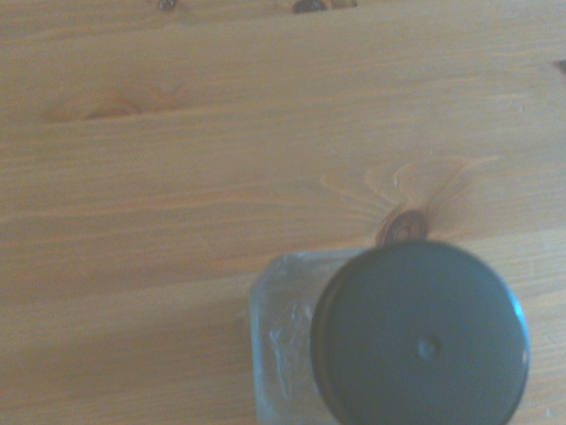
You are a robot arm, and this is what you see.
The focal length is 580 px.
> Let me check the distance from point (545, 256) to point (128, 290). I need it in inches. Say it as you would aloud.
Nine inches.
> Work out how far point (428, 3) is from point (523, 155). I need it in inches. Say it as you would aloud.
Four inches.
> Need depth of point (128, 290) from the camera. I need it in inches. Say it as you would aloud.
Twelve inches.
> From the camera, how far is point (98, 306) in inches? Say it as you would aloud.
Twelve inches.
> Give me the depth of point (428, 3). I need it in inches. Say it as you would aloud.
Thirteen inches.
